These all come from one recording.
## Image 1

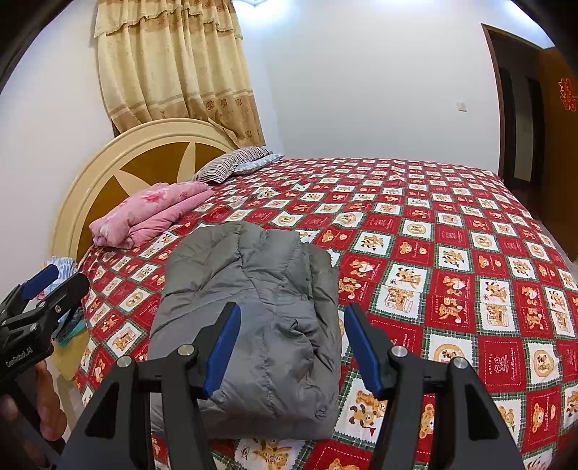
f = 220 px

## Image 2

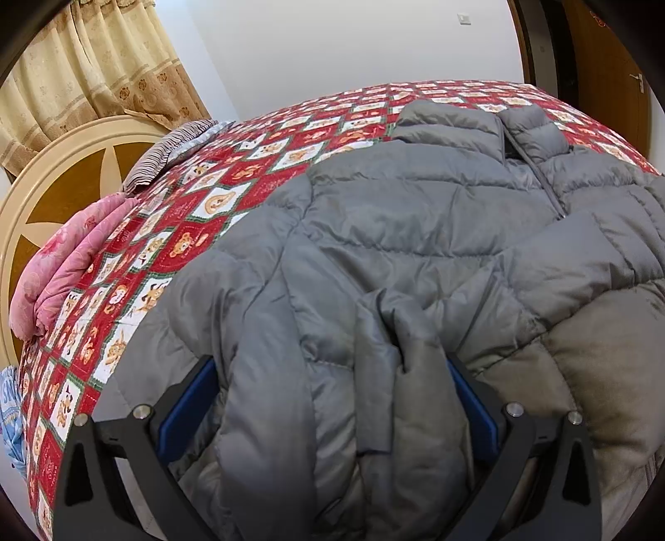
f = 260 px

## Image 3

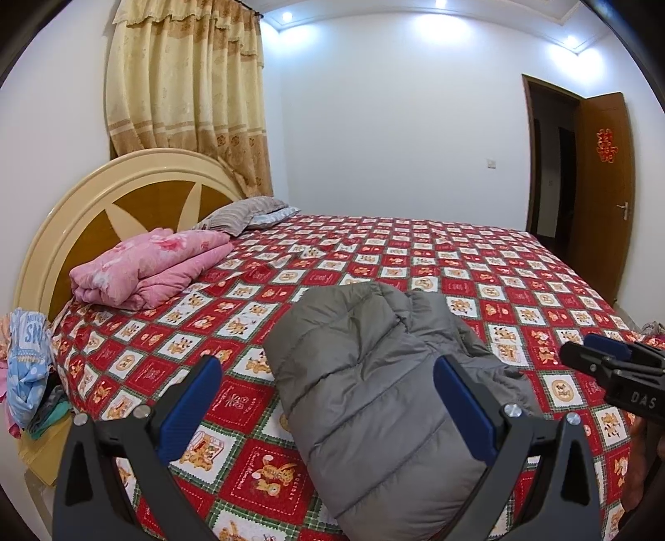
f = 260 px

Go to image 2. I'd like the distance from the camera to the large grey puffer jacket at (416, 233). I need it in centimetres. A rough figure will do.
Approx. 12 cm
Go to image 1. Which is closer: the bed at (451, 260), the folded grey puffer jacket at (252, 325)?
The folded grey puffer jacket
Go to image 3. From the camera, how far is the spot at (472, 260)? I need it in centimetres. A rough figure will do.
Approx. 76 cm
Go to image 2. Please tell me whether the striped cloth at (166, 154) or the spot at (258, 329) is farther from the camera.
The striped cloth at (166, 154)
